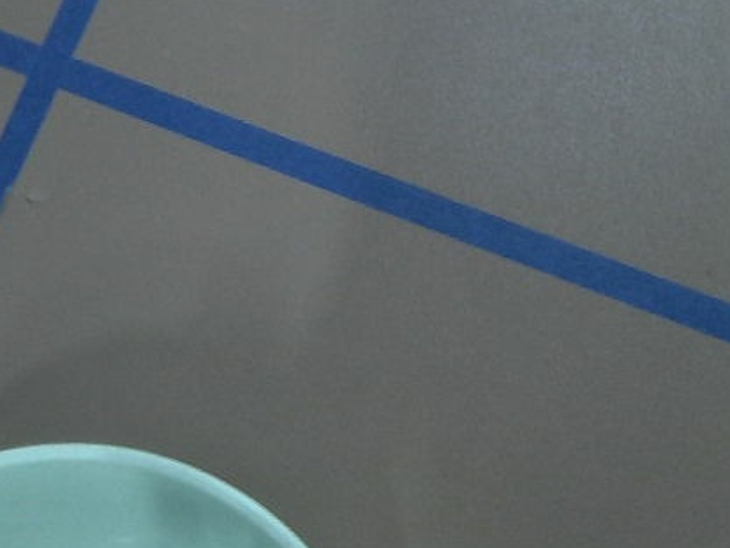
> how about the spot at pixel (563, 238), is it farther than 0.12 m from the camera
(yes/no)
Yes
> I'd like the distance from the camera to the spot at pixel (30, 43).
23.7 cm
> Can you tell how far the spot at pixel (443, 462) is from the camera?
21.6 cm
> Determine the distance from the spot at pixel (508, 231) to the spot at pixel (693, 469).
7.9 cm
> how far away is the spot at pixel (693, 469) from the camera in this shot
21.3 cm
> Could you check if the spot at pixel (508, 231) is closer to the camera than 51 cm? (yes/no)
Yes
